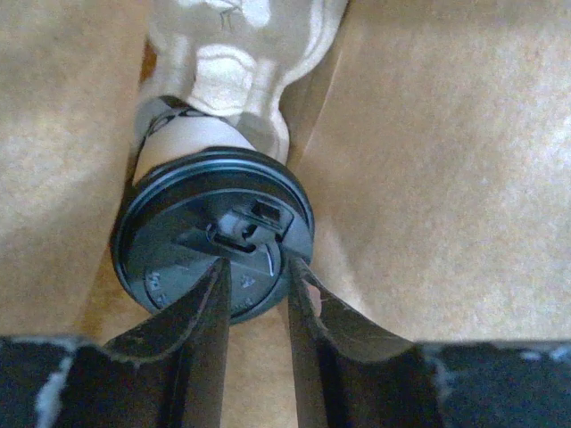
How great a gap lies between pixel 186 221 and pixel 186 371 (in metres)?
0.09

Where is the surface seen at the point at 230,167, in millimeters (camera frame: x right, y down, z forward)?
(-22, -19, 155)

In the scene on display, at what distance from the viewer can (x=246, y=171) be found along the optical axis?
15.5cm

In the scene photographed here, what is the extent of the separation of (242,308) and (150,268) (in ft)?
0.14

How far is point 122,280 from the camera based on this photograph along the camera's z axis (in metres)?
0.16

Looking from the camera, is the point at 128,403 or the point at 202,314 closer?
the point at 128,403

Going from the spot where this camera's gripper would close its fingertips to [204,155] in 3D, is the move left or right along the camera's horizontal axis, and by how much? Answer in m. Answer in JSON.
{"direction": "left", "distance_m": 0.022}

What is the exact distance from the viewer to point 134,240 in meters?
0.15

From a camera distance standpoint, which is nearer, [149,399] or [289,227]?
[149,399]

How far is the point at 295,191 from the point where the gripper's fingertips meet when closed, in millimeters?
35

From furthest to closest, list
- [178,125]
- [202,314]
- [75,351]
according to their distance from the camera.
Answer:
[178,125]
[202,314]
[75,351]

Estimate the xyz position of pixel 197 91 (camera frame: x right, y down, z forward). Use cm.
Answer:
(-4.6, -6.4, 19.8)

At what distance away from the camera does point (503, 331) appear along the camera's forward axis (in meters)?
0.13

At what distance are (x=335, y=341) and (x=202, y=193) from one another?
0.09 m

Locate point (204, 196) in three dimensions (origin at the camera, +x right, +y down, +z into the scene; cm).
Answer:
(-3.1, -0.7, 14.4)

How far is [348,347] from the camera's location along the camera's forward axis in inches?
2.64

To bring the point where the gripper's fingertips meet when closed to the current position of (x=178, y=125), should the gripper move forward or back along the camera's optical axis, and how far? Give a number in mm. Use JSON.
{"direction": "forward", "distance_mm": 37}

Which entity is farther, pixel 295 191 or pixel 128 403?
pixel 295 191

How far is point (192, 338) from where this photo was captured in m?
0.07

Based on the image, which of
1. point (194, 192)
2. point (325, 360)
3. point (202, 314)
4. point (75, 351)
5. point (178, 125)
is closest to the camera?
point (75, 351)

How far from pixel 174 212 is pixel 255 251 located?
3.7 centimetres

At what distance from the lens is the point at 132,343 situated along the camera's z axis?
68 millimetres

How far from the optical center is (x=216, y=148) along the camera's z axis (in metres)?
0.16

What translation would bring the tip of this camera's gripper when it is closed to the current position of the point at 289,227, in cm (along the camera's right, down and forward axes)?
(1.3, -1.3, 1.0)

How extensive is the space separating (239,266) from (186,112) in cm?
9.1

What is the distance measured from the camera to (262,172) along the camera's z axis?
15.7 centimetres

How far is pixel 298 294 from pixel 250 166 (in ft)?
0.23
